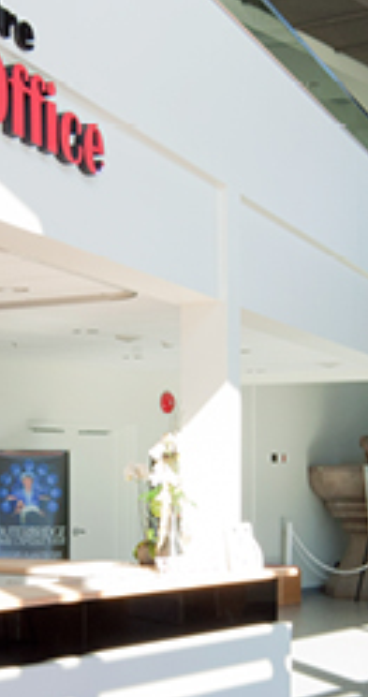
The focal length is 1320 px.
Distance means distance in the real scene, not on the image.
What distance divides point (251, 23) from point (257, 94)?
19.6 inches

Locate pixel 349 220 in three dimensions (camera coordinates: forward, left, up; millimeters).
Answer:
(11269, -1419, 1096)

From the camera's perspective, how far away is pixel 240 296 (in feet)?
27.2

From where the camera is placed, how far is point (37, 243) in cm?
591

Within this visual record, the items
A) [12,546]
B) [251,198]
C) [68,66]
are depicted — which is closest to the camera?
[68,66]

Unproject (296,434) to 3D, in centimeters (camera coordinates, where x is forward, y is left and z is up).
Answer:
(1839, -156, -118)

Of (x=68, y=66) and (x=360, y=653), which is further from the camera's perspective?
(x=360, y=653)

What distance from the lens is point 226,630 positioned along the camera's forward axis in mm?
7656

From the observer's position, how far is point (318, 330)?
1025 centimetres

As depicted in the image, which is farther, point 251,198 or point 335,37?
point 335,37

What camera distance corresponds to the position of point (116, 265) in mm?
6654

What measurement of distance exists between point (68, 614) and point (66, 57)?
2.64 metres

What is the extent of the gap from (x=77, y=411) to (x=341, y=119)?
16.1 ft

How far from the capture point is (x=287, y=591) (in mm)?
15869

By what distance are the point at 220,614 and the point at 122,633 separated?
0.94 meters

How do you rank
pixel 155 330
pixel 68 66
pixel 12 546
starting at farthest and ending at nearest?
1. pixel 12 546
2. pixel 155 330
3. pixel 68 66

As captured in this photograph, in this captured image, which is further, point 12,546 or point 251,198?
point 12,546

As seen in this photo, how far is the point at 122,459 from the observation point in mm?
15224

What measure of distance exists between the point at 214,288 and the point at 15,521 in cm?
604

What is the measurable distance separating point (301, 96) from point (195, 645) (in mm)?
4397

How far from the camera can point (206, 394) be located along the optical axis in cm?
798

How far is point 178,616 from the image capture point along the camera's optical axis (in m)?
7.27

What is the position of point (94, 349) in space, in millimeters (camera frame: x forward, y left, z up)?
(12709, 858, -8)
